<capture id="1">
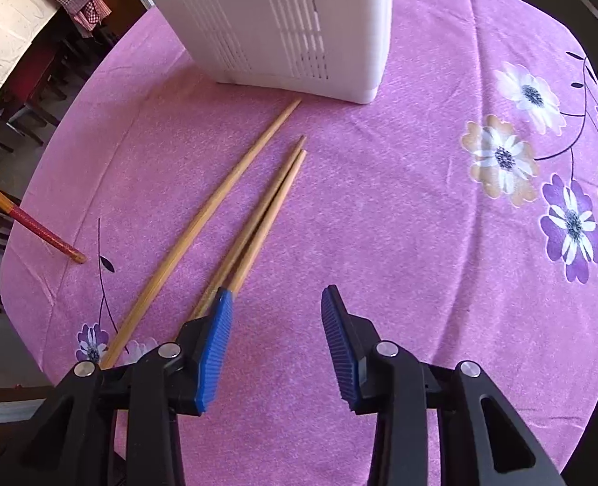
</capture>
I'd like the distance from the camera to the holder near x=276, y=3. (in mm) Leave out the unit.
104

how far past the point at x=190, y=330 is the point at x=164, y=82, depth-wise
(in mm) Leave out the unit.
120

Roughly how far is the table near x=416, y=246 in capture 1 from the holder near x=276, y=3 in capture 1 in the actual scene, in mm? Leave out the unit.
145

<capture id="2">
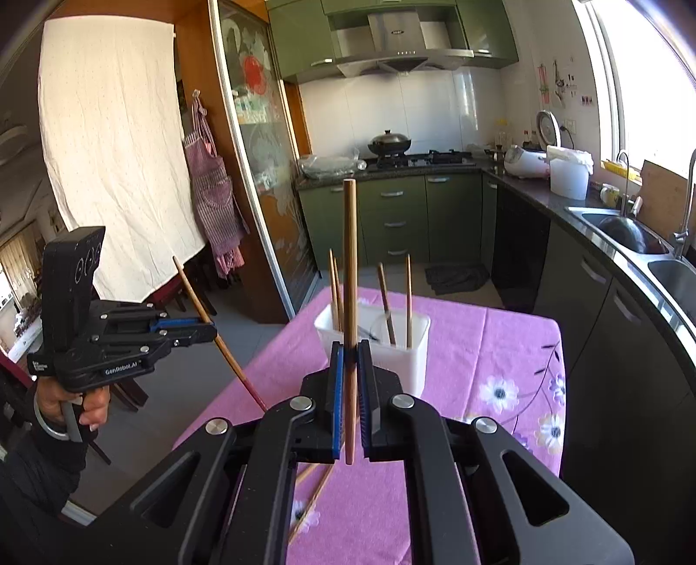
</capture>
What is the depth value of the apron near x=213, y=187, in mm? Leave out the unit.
1191

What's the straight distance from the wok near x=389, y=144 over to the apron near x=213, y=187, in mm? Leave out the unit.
1179

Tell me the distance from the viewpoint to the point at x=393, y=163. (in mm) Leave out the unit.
1750

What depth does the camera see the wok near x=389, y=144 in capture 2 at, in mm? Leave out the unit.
1645

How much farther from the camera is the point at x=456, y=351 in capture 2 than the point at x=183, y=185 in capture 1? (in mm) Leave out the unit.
277

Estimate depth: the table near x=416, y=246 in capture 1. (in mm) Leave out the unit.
146

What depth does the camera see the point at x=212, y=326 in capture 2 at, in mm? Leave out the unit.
213

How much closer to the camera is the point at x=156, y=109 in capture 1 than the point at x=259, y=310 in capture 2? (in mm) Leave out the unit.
1556

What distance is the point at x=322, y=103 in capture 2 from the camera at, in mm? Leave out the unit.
1849

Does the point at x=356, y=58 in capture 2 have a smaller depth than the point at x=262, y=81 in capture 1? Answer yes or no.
No.

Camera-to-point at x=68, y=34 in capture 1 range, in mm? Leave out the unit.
1127

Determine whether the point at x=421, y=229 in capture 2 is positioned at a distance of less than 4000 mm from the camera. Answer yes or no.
Yes.

